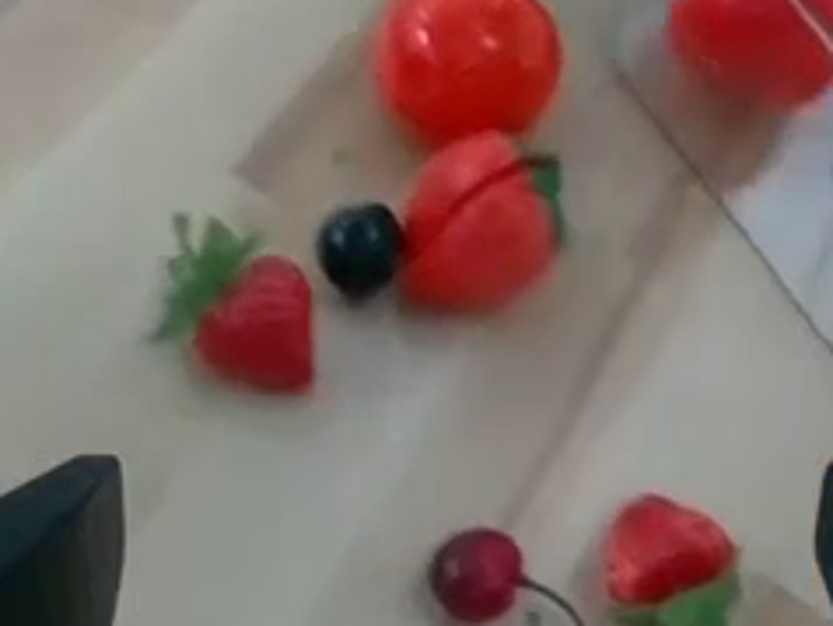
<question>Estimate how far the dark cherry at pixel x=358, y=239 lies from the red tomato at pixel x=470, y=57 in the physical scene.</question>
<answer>I get 2.4 inches.</answer>
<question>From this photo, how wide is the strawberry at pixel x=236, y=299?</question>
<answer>Best guess: 1.5 inches.</answer>
